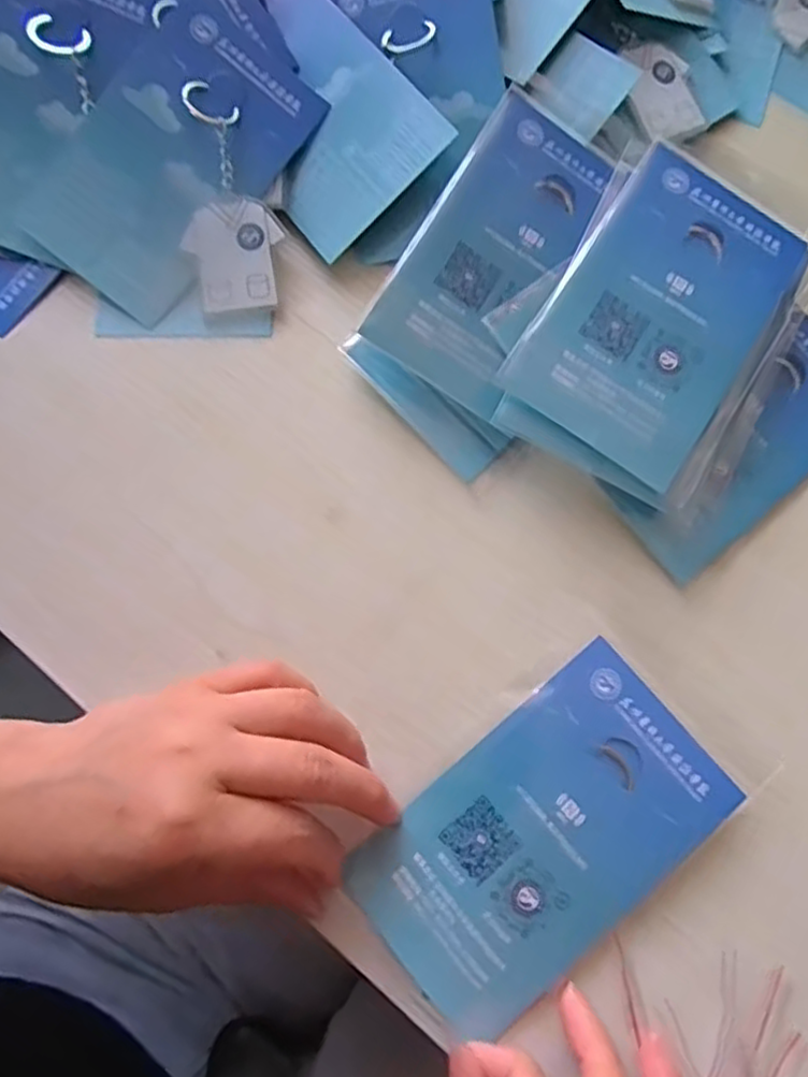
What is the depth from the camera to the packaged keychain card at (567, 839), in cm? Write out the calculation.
Edges: (401, 967), (675, 718)
Physical size across the view: about 14.0 cm
Size in pixels = sqrt((675 - 401)^2 + (967 - 718)^2) = 370 px
Focal length: about 710 px
Depth = focal length * physical size / size in pixels = 710 * 14.0 / 370 = 26.9 cm
